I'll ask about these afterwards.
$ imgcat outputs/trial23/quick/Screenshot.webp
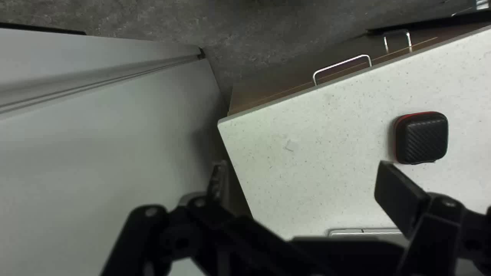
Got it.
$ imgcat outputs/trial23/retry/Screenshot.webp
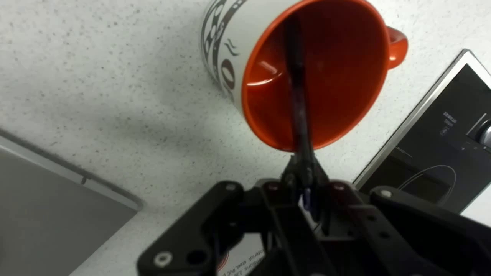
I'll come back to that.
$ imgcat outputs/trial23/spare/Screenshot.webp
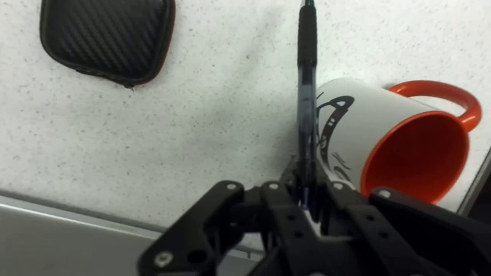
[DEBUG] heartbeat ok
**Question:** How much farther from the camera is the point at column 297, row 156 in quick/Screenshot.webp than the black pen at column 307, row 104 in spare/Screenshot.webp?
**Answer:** 27.5 centimeters.

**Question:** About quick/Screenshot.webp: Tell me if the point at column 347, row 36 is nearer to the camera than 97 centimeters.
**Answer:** No.

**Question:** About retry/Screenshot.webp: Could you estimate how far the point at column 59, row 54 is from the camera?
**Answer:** 18.0 centimeters.

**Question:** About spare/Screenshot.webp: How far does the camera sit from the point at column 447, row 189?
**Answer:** 20.3 centimeters.

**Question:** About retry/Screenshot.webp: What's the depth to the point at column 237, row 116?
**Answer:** 24.8 centimeters.

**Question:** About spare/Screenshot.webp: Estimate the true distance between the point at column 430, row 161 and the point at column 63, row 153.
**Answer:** 28.7 centimeters.

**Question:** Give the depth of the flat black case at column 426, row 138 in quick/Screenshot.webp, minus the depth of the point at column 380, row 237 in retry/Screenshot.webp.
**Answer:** 31.4 centimeters.

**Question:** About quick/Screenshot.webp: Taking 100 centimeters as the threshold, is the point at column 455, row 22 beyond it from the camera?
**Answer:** No.

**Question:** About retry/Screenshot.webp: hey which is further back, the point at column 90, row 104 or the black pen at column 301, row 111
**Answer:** The point at column 90, row 104.

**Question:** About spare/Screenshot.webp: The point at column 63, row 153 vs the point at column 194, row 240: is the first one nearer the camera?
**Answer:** No.

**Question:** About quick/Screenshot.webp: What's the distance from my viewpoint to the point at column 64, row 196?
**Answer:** 22.8 centimeters.

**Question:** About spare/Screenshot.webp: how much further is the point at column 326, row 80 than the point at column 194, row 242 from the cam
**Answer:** 16.3 centimeters.

